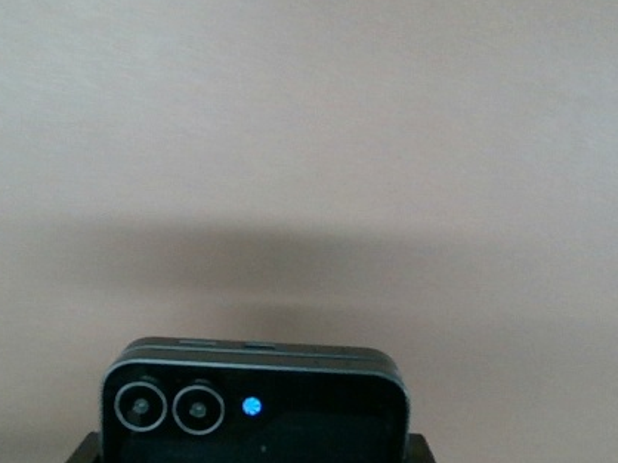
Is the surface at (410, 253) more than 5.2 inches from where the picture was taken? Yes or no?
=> Yes
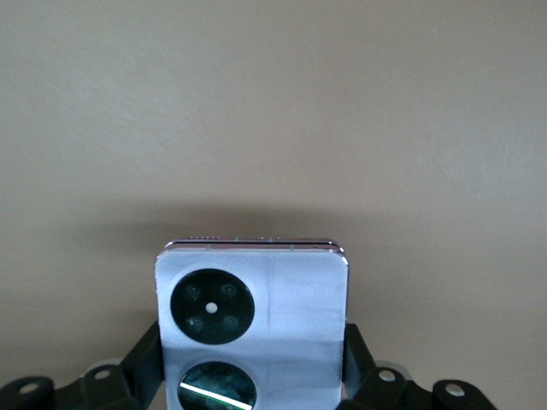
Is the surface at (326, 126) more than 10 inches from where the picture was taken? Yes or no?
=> No
